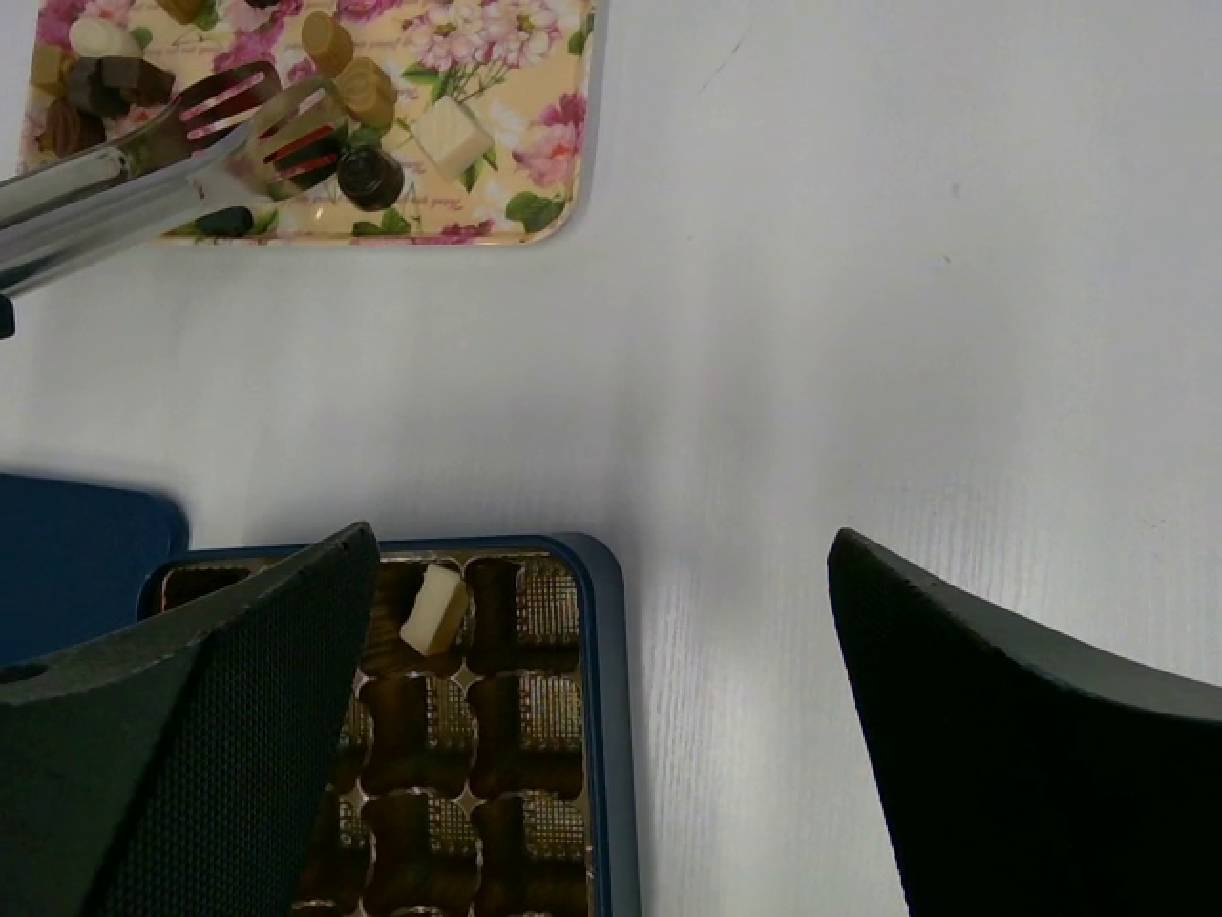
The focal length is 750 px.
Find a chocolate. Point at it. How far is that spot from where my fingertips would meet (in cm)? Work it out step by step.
Where the fingertips would meet: at (599, 547), depth ≈ 14.9 cm
Chocolate: at (445, 134), depth ≈ 32.0 cm
Ahead = object depth - fingertip depth = 32.0 - 14.9 = 17.1 cm
Right of the fingertips ≈ -6.9 cm
Down from the fingertips ≈ -15.7 cm
Distance = √(ahead² + right² + down²) = √(17.1² + (-6.9)² + (-15.7)²) = 24.2 cm
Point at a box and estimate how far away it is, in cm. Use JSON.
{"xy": [596, 765], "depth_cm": 24.9}
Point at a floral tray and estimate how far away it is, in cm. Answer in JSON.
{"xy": [545, 214], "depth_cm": 32.6}
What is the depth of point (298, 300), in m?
0.35
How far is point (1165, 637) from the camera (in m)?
0.27
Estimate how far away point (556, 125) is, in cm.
32.7
